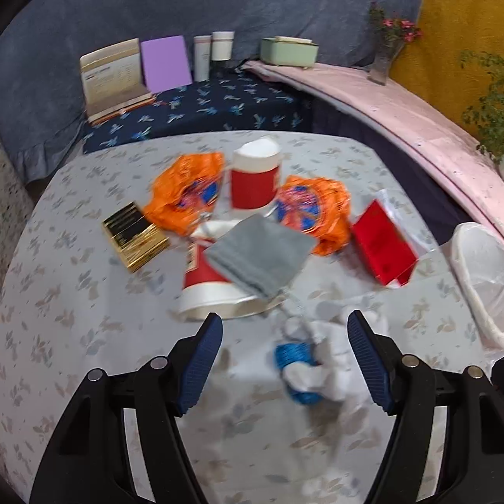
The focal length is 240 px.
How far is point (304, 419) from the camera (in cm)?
16.5
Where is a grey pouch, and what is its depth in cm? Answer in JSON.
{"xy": [262, 254], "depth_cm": 20.8}
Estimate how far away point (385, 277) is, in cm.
24.5
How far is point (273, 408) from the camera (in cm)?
16.8
